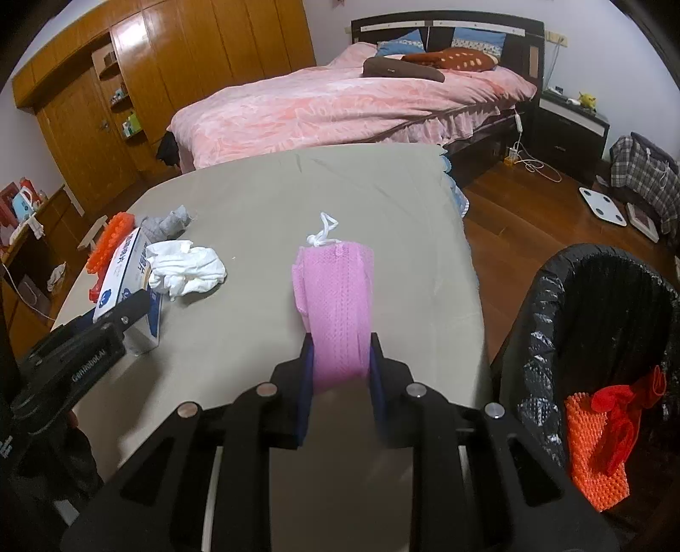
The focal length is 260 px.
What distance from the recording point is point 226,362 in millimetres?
154

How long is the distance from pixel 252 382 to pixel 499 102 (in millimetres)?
1428

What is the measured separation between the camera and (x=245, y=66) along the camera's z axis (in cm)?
210.8

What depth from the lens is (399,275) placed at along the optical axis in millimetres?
178

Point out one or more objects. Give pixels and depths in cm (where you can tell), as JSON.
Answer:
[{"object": "black bag", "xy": [548, 305], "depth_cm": 11.2}, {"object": "grey scrap", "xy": [167, 223], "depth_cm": 24.0}, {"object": "red bag", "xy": [625, 407]}, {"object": "folded pink face mask", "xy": [335, 297], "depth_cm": 11.5}]

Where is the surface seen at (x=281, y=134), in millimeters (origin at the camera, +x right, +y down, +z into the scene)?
(-136, -330, 524)

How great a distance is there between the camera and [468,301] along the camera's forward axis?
0.511 feet

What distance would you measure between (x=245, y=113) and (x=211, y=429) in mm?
693

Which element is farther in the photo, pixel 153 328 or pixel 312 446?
pixel 153 328

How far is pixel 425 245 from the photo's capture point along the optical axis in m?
0.193

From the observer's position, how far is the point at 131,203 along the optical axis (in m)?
1.905

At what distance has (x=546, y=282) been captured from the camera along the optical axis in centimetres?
12.3

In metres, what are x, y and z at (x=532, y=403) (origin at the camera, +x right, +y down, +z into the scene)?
(0.082, 0.054, 0.080)

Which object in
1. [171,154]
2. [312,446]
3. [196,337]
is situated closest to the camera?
[312,446]

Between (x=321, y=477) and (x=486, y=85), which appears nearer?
(x=321, y=477)

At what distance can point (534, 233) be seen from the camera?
830mm

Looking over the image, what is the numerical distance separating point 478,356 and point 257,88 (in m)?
1.607
